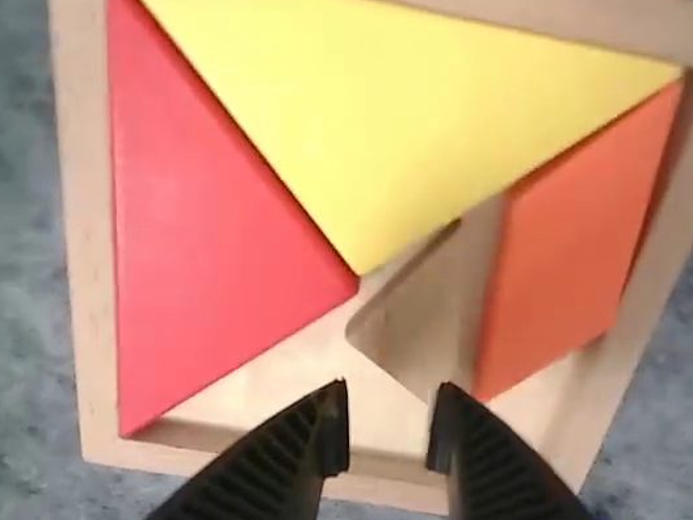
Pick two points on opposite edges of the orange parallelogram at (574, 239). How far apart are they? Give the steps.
Actual size ≈ 2.7 cm
Edges: (503, 220), (634, 256)
Apparent size = √((634 - 503)² + (256 - 220)²) = 136 px
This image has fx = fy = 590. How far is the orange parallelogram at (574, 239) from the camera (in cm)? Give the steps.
Depth = focal length × actual size / apparent size = 590 × 2.7 / 136 = 11.7 cm
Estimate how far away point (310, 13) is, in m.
0.102
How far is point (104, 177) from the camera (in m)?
0.117
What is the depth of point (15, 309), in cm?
13.9
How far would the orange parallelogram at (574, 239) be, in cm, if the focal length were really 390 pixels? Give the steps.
Depth = focal length × actual size / apparent size = 390 × 2.7 / 136 = 7.7 cm
